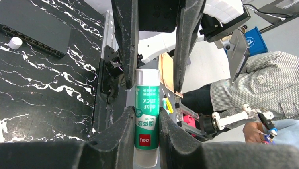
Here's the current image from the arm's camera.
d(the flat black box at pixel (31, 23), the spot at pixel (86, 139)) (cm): 31.9
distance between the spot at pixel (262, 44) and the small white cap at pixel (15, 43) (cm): 263.6
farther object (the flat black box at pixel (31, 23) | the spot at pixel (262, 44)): spot at pixel (262, 44)
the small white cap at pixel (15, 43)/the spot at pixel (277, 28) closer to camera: small white cap at pixel (15, 43)
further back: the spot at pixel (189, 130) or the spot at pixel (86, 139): spot at pixel (189, 130)
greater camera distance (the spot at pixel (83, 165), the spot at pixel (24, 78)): spot at pixel (24, 78)
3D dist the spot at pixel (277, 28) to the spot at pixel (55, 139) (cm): 316.4
